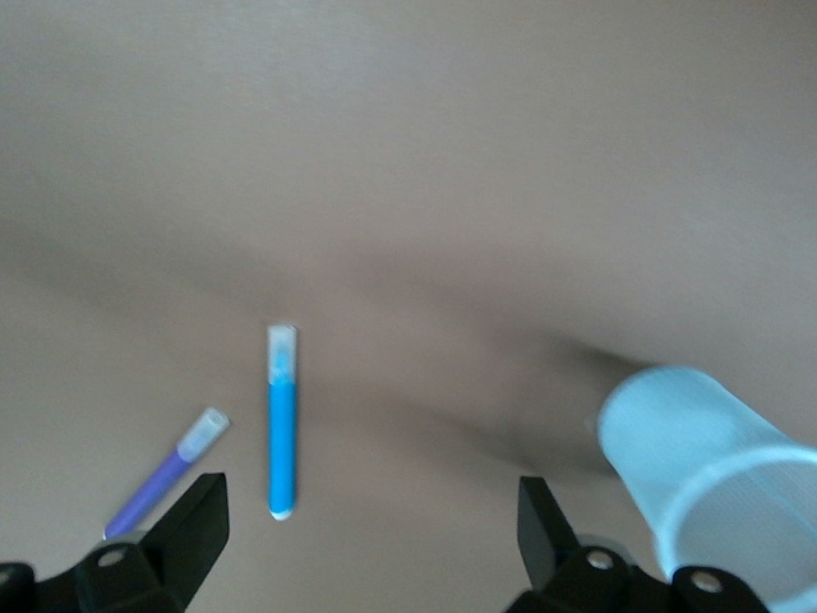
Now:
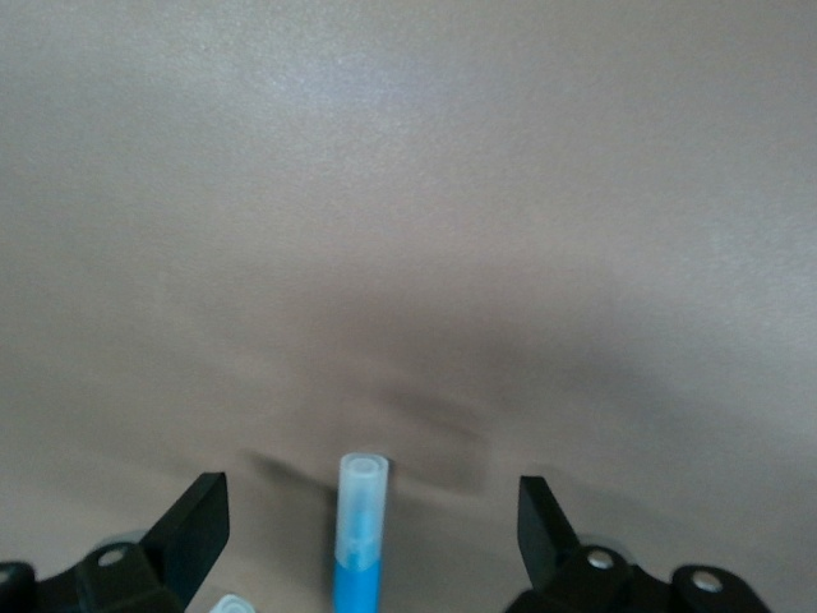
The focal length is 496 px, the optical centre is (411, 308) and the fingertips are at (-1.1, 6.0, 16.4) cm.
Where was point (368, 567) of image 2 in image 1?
[286, 385]
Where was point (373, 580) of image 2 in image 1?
[290, 392]
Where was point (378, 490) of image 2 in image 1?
[291, 344]
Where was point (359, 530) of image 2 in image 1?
[280, 364]
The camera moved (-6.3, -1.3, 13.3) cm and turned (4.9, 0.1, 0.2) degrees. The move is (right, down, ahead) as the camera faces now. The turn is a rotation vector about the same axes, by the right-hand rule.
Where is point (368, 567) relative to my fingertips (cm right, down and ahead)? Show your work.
Same point in image 1: (286, 385)
Lens distortion: small
With the camera's turn undone = (286, 385) rotated by (-4.9, -0.1, -0.2) degrees = (283, 430)
Parallax in y = 430 - 567 = -137 px
Pixels from centre = 430 - 308 = 122 px
Depth = (focal length * move down - pixels from centre * move ahead) / parallax = (496 * (-1.3) - 122 * 13.3) / (-137) = (-644.8 - 1622.6) / (-137) = -2267.4 / (-137) = 16.6 cm
Right of the camera = (x - centre x) * depth / focal length = (368 - 411) * 16.6 / 496 = -1.4 cm
Down from the camera = (y - centre y) * depth / focal length = (567 - 308) * 16.6 / 496 = 8.7 cm
From the fingertips = (right, down, depth) - fingertips = (-1.4, 8.7, 16.6) - (-1.1, 6.0, 16.4) = (-0.3, 2.7, 0.2) cm
Would closing now pinch that exact spot? no
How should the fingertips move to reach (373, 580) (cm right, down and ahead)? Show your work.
Same point in image 1: (290, 392)
Lens distortion: small
With the camera's turn undone = (290, 392) rotated by (-4.9, -0.1, -0.2) degrees = (287, 437)
Parallax in y = 437 - 580 = -143 px
Pixels from centre = 437 - 308 = 129 px
Depth = (focal length * move down - pixels from centre * move ahead) / parallax = (496 * (-1.3) - 129 * 13.3) / (-143) = (-644.8 - 1715.7) / (-143) = -2360.5 / (-143) = 16.5 cm
Right of the camera = (x - centre x) * depth / focal length = (373 - 411) * 16.5 / 496 = -1.3 cm
Down from the camera = (y - centre y) * depth / focal length = (580 - 308) * 16.5 / 496 = 9.0 cm
From the fingertips = (right, down, depth) - fingertips = (-1.3, 9.0, 16.5) - (-1.1, 6.0, 16.4) = (-0.2, 3.0, 0.1) cm
Would closing now pinch that exact spot? no
